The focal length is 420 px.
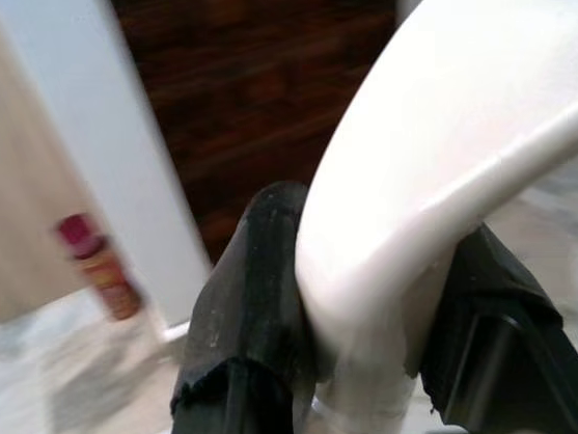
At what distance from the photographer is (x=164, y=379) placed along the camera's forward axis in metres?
0.964

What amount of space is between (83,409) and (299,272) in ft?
3.530

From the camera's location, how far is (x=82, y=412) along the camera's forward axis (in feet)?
3.081

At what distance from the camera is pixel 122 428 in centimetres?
89.2

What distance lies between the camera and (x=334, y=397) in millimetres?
72

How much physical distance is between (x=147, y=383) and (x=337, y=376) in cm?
101.7

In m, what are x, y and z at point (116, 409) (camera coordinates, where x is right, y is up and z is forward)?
(-0.372, -0.416, 0.929)

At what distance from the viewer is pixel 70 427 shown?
918 millimetres

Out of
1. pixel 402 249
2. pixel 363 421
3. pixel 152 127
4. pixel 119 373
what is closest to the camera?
pixel 402 249

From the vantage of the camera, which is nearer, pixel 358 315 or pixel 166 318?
pixel 358 315

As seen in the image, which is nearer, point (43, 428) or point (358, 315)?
point (358, 315)

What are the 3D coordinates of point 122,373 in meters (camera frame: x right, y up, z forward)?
(-0.386, -0.364, 1.000)

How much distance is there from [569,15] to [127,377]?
1098mm

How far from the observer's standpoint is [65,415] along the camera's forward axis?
94.0cm

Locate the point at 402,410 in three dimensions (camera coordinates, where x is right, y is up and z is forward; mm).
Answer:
(22, -37, 81)

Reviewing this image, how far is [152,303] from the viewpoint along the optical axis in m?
0.904

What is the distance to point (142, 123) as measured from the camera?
2.529 feet

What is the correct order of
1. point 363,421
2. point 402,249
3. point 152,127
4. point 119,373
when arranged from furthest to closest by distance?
point 119,373, point 152,127, point 363,421, point 402,249

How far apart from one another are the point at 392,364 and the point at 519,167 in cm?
3.5

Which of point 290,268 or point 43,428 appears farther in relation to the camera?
point 43,428

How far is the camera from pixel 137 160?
792 millimetres

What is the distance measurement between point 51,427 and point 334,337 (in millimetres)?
1097

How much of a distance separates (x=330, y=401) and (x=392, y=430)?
1.9 cm
